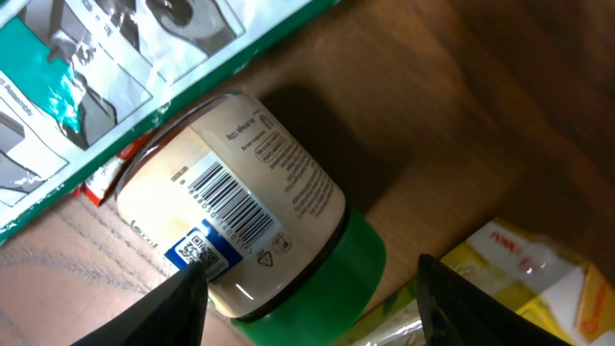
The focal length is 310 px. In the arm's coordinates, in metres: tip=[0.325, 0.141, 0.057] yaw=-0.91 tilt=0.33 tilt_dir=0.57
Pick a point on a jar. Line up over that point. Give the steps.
Jar: pixel (232, 201)
Spot straight below the gripper: (303, 279)
Gap right in the image ≈ -0.022 m
Gap up in the image ≈ 0.026 m
Image right, in the arm's axes = (cos(yaw), sin(yaw)) = (cos(-0.91), sin(-0.91)) = (0.614, -0.790)
Image up, in the arm's axes = (-sin(yaw), cos(yaw)) = (0.790, 0.614)
Move = gap right · image right + gap up · image up = -0.022 · (0.614, -0.790) + 0.026 · (0.790, 0.614) = (0.007, 0.033) m
Goal = tip + move = (0.325, 0.141) + (0.007, 0.033) = (0.332, 0.174) m
Distance to move = √(0.007² + 0.033²) = 0.034 m
Lined up already (within 0.02 m)? 0.034 ≥ 0.02, so no
